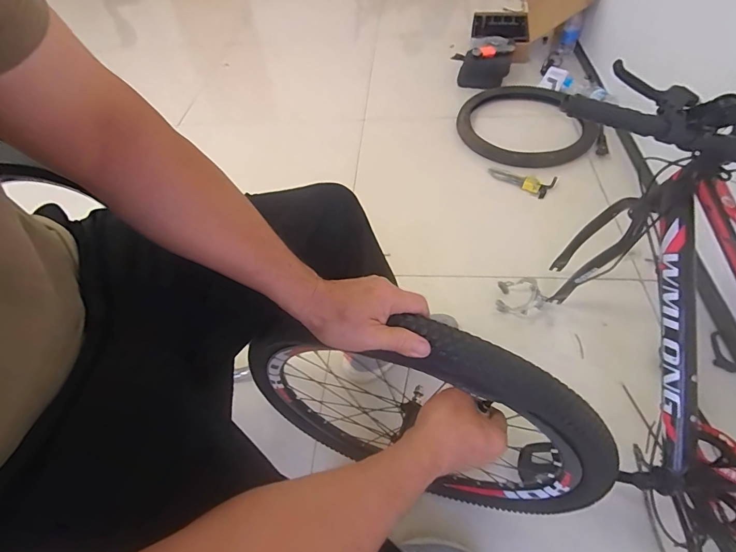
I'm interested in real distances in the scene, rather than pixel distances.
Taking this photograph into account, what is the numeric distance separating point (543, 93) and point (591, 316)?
40.19 inches

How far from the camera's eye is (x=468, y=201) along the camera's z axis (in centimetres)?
148.1

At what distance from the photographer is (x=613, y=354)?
90.9 cm

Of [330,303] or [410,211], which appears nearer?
[330,303]

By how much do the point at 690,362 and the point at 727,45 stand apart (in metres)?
1.506

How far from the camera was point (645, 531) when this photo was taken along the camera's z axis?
0.720 meters

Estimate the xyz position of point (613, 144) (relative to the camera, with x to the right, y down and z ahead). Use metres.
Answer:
(0.812, -0.436, 1.331)

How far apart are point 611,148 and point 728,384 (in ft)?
2.650

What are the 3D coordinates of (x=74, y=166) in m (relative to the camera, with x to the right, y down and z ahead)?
(-0.224, -0.084, 0.308)

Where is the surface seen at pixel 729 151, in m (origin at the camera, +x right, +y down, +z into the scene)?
(0.474, -0.163, 0.529)

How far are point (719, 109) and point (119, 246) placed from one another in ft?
2.406

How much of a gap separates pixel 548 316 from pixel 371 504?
84.5cm

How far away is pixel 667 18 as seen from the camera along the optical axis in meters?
1.676

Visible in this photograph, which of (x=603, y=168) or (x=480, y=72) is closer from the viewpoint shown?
(x=603, y=168)

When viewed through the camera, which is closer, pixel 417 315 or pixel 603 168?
pixel 417 315

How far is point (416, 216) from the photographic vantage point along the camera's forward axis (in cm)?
164.1

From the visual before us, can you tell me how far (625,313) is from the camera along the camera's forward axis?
38.64 inches

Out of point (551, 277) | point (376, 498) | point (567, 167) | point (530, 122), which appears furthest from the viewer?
point (530, 122)

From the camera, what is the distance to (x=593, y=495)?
52.8 cm

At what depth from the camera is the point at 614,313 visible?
3.230 feet

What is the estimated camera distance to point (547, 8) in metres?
1.798

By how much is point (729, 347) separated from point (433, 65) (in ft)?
5.415

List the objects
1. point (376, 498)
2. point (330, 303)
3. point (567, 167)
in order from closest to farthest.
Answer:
point (376, 498) < point (330, 303) < point (567, 167)
